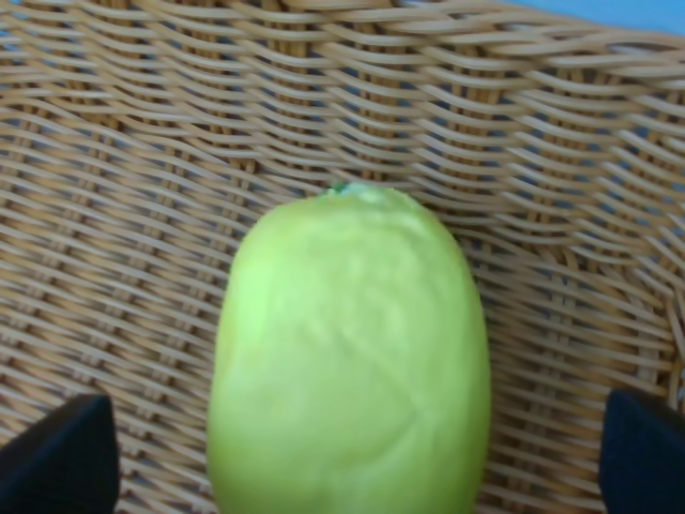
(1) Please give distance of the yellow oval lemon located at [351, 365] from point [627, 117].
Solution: 3.3 inches
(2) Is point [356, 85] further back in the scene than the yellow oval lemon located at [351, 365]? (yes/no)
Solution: Yes
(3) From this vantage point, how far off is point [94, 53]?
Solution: 7.3 inches
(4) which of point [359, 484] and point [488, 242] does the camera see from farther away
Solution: Point [488, 242]
